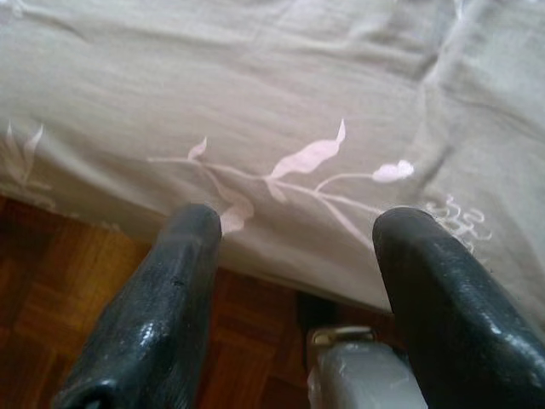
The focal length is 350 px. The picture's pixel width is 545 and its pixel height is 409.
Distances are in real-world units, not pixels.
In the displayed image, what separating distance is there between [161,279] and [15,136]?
30.0cm

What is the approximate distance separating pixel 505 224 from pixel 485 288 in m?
0.21

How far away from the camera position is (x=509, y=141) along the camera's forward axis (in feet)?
0.78

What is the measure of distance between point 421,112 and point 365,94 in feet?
0.14

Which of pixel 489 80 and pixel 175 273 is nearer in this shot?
pixel 175 273

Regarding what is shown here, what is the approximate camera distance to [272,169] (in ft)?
0.86

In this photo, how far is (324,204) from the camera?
0.26 meters

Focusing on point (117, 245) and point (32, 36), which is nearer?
point (32, 36)

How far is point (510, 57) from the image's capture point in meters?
0.24

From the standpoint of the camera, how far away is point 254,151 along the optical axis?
266mm

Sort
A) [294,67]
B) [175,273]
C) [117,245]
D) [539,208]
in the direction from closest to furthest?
[175,273] < [539,208] < [294,67] < [117,245]

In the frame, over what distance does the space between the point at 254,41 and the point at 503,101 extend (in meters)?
0.19

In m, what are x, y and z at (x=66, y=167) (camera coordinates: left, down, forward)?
(0.177, -0.030, 0.287)

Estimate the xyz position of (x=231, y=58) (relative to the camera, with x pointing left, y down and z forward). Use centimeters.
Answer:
(3.5, -11.7, 27.6)

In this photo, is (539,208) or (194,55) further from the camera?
(194,55)

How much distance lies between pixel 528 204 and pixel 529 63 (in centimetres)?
10.2

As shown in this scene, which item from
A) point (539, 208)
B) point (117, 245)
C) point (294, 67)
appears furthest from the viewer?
point (117, 245)

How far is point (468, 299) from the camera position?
0.200 feet

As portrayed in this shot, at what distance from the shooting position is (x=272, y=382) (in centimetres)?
66.2

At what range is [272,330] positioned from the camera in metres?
0.68

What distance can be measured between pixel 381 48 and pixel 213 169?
0.16 metres

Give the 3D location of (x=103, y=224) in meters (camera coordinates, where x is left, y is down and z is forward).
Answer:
(0.171, 0.022, 0.339)

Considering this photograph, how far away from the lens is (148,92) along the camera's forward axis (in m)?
0.27
